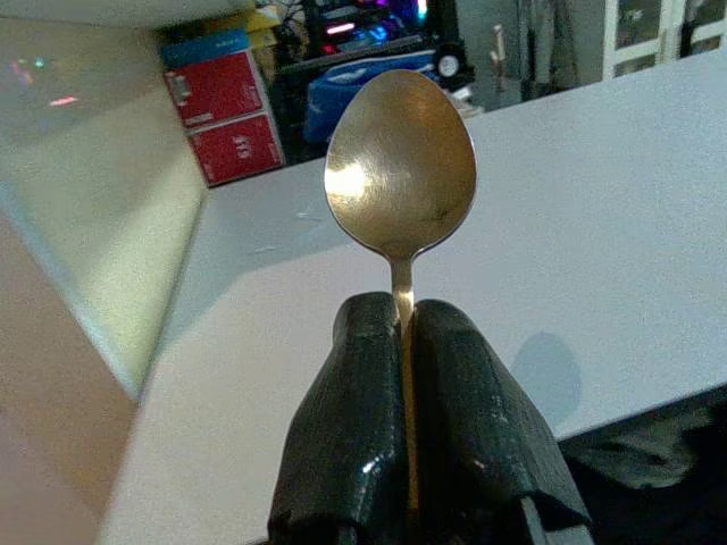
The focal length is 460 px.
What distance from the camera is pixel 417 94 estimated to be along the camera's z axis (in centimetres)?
12.5

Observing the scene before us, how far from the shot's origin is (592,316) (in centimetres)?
31.6

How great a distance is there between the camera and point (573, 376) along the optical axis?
276 mm

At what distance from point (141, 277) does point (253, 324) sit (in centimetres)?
13.1

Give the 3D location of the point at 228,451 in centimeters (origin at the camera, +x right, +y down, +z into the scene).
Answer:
(-8.3, 10.7, 28.0)

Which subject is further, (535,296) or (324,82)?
(324,82)

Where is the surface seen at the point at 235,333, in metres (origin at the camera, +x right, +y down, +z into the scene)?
(-0.110, 0.049, 0.391)

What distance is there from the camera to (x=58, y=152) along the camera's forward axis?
1.194 ft

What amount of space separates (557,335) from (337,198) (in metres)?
0.23

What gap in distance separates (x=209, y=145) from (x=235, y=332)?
0.52 m

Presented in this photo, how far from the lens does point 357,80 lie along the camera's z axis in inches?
33.82

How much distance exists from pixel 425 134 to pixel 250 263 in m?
0.41

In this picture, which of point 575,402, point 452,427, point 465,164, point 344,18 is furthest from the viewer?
point 344,18

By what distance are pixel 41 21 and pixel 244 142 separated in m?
0.42

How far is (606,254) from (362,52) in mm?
932

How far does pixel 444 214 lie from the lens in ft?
0.39

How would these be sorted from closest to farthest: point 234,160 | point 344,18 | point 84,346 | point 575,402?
1. point 575,402
2. point 84,346
3. point 234,160
4. point 344,18

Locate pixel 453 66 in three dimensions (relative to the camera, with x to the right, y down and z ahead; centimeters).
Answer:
(20.1, -47.9, 106.5)

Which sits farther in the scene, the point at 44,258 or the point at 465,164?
the point at 44,258

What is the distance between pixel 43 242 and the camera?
0.31 metres

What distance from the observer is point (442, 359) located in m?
0.07

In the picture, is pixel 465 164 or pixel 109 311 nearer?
pixel 465 164

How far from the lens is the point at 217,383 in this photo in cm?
33.7
